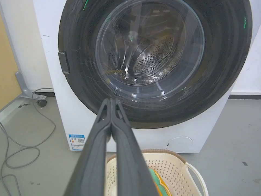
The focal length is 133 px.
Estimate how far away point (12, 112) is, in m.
0.974
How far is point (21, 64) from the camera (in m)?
0.970
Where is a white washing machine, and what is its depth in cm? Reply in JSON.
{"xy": [63, 113], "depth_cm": 51.5}
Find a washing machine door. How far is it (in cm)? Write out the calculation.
Position in the image: (218, 68)
Edge pixels: (61, 64), (243, 64)
Span in pixels = 243 - 61 = 182 px
Actual span ≈ 49.0 cm
Distance from the camera = focal length × actual span / span in pixels = 133 × 49.0 / 182 = 35.8 cm
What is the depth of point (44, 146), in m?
0.704
